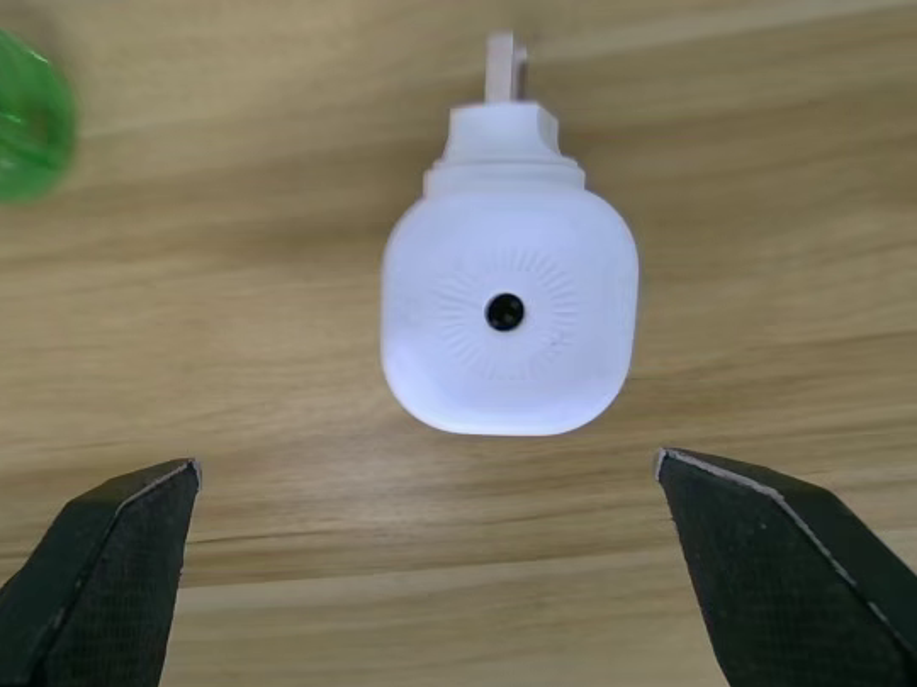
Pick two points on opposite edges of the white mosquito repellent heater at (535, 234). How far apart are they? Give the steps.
Physical span ≈ 4.4 cm
Edge pixels: (393, 234), (630, 234)
Span in pixels = 630 - 393 = 237 px
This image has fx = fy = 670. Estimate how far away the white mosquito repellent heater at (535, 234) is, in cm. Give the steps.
Distance = focal length * physical span / span in pixels = 670 * 4.4 / 237 = 12.4 cm
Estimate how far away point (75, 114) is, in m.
0.166
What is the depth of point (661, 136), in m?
0.151
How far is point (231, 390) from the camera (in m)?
0.183
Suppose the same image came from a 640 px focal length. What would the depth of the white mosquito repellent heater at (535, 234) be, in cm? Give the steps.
Distance = focal length * physical span / span in pixels = 640 * 4.4 / 237 = 11.9 cm
